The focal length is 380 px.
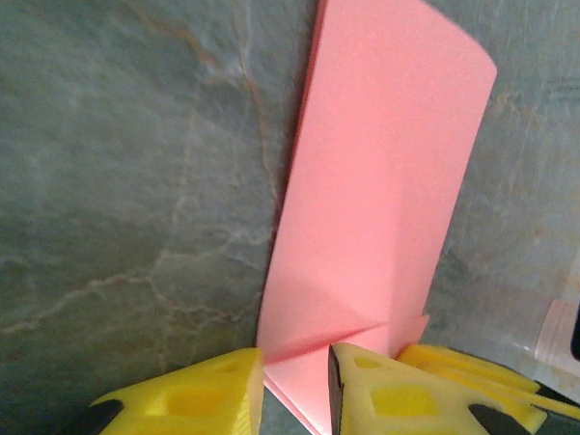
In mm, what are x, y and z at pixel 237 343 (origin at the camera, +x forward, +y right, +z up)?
(90, -12, -30)

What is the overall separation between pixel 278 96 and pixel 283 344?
0.209 feet

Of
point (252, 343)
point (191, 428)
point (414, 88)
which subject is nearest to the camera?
point (191, 428)

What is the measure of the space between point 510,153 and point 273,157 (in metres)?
0.184

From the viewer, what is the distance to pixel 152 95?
6.2 centimetres

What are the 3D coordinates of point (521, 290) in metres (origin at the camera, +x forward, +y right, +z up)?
(0.335, 0.206, -0.065)

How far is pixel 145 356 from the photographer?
0.073 metres

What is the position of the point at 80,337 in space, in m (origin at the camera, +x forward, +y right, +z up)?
(0.063, -0.035, -0.020)

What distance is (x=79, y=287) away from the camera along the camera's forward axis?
6.1 cm

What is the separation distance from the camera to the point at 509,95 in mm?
188

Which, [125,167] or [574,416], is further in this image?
[574,416]

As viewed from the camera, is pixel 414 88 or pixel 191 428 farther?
pixel 414 88

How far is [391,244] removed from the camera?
0.133 m

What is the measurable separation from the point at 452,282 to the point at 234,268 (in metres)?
0.146

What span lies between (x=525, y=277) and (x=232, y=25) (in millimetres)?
356

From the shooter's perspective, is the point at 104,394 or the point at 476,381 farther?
the point at 476,381

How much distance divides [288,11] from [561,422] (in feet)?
0.461

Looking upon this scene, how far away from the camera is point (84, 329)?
0.063 metres

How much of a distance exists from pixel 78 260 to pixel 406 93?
100mm

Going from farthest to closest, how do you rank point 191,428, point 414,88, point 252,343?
point 414,88
point 252,343
point 191,428

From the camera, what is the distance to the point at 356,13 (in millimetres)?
92

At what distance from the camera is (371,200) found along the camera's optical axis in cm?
11.6

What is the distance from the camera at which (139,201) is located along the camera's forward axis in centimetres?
6.5
